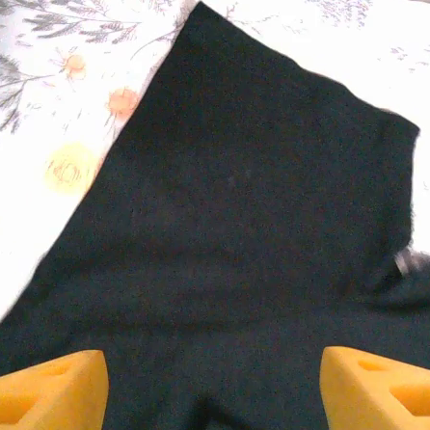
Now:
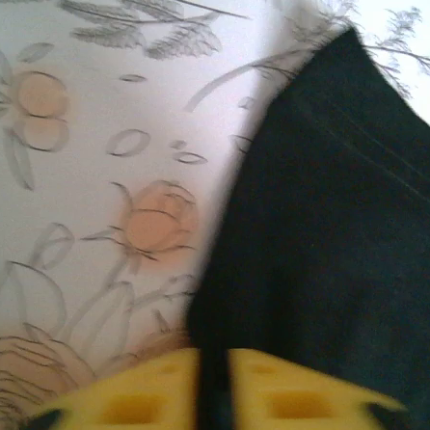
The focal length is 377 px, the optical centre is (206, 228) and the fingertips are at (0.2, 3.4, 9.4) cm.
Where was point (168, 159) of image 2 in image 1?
[124, 78]
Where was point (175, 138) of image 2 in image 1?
[127, 70]
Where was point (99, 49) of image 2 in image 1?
[94, 44]
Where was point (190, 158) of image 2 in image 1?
[132, 77]
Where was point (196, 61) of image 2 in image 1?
[132, 41]
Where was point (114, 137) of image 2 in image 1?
[103, 73]
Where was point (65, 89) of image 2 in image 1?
[84, 59]
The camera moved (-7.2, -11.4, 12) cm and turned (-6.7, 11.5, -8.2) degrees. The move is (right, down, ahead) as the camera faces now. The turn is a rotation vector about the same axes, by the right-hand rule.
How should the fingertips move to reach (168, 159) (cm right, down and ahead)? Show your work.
In image 1: (124, 78)
Lens distortion: small
With the camera's turn undone = (124, 78) rotated by (6.7, -11.5, 8.2) degrees = (62, -5)
Parallax in y = -5 - 159 = -164 px
Pixels from centre = -5 - 228 = -233 px
Depth = (focal length * move down - pixels from centre * move ahead) / parallax = (377 * (-11.4) - (-233) * 12) / (-164) = (-4297.8 - (-2796)) / (-164) = -1501.8 / (-164) = 9.2 cm
Right of the camera = (x - centre x) * depth / focal length = (168 - 206) * 9.2 / 377 = -0.9 cm
Down from the camera = (y - centre y) * depth / focal length = (159 - 228) * 9.2 / 377 = -1.7 cm
From the fingertips = (right, down, depth) - fingertips = (-0.9, -1.7, 9.2) - (0.2, 3.4, 9.4) = (-1.1, -5.1, -0.2) cm
Between the fingers? no
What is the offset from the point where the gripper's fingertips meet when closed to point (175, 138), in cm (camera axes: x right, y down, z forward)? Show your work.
In image 1: (127, 70)
Lens distortion: small
With the camera's turn undone = (127, 70) rotated by (6.7, -11.5, 8.2) degrees = (66, -14)
Parallax in y = -14 - 138 = -152 px
Pixels from centre = -14 - 228 = -242 px
Depth = (focal length * move down - pixels from centre * move ahead) / parallax = (377 * (-11.4) - (-242) * 12) / (-152) = (-4297.8 - (-2904)) / (-152) = -1393.8 / (-152) = 9.2 cm
Right of the camera = (x - centre x) * depth / focal length = (175 - 206) * 9.2 / 377 = -0.8 cm
Down from the camera = (y - centre y) * depth / focal length = (138 - 228) * 9.2 / 377 = -2.2 cm
From the fingertips = (right, down, depth) - fingertips = (-0.8, -2.2, 9.2) - (0.2, 3.4, 9.4) = (-1.0, -5.6, -0.2) cm
Between the fingers? no
